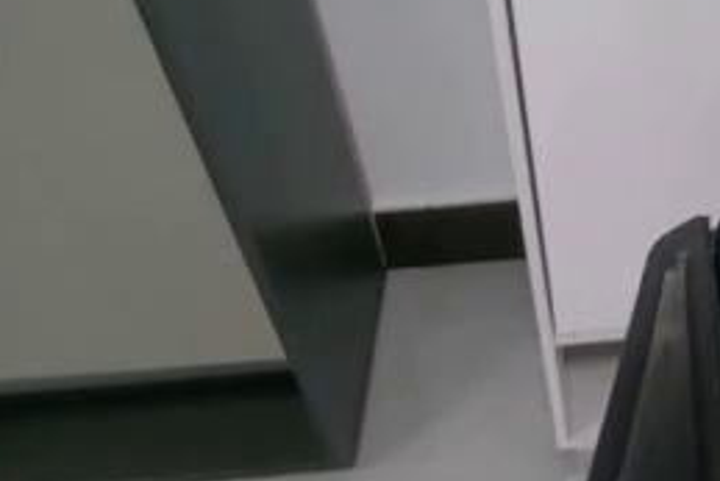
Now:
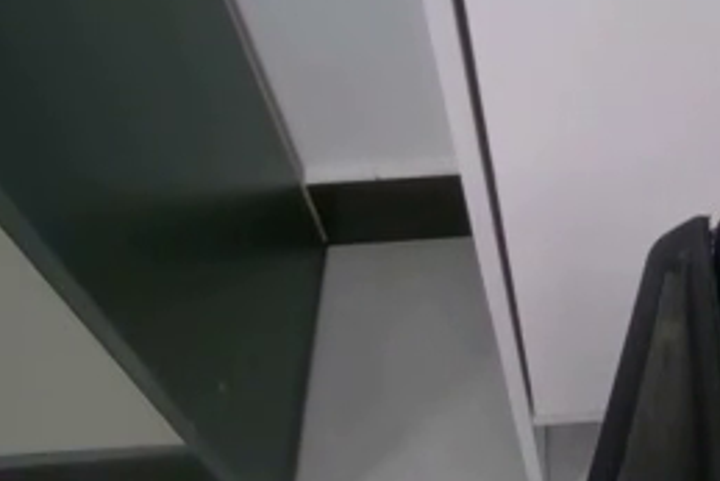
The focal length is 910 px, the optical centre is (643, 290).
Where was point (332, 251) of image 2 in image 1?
[390, 274]
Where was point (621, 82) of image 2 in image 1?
[606, 24]
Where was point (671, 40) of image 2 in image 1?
out of view
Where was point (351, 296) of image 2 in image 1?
[405, 310]
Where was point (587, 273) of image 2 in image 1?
[591, 189]
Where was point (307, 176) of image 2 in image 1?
[374, 205]
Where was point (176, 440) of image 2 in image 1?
[286, 363]
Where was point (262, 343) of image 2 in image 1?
[340, 316]
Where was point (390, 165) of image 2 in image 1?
[441, 197]
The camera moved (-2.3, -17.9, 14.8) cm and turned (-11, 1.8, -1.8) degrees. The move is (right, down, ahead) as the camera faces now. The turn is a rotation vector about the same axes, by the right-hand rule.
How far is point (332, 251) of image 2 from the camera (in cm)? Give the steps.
Same point in image 1: (390, 274)
Lens distortion: small
Without the rotation = (390, 274) rotated by (11, -1.8, 1.8) degrees = (356, 87)
Parallax in y = 87 - 251 = -164 px
Pixels from centre = 87 - 290 = -203 px
Depth = (focal length · move down - pixels from centre · move ahead) / parallax = (910 · (-17.9) - (-203) · 14.8) / (-164) = (-16289 - (-3004.4)) / (-164) = -13284.6 / (-164) = 81.0 cm
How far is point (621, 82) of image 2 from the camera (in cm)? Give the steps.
Same point in image 1: (606, 24)
Lens distortion: small
Without the rotation = (606, 24) rotated by (11, -1.8, 1.8) degrees = (585, -182)
Parallax in y = -182 - 82 = -264 px
Pixels from centre = -182 - 290 = -472 px
Depth = (focal length · move down - pixels from centre · move ahead) / parallax = (910 · (-17.9) - (-472) · 14.8) / (-264) = (-16289 - (-6985.6)) / (-264) = -9303.4 / (-264) = 35.2 cm
